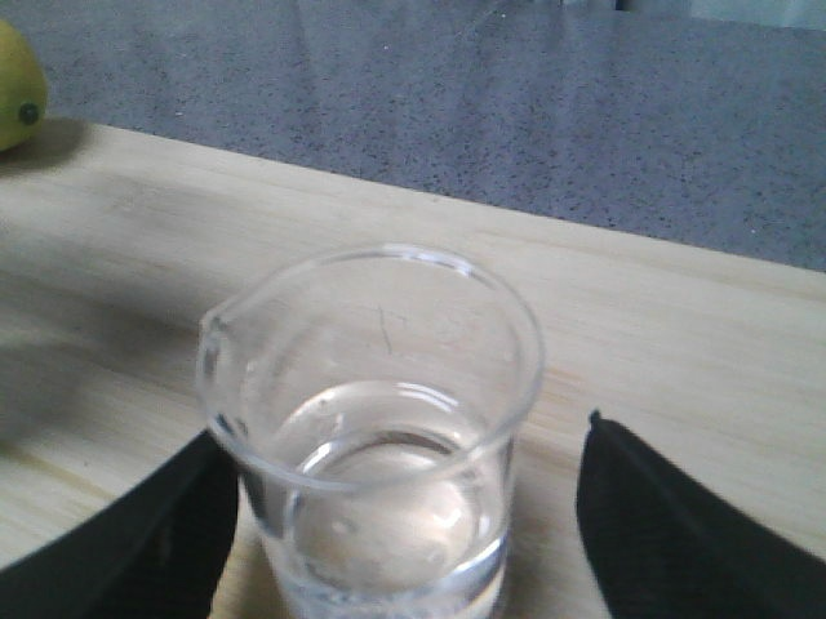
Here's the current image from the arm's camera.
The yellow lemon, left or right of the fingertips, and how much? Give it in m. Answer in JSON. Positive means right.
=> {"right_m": -0.151}
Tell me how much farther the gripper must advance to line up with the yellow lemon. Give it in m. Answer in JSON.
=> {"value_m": 0.164}
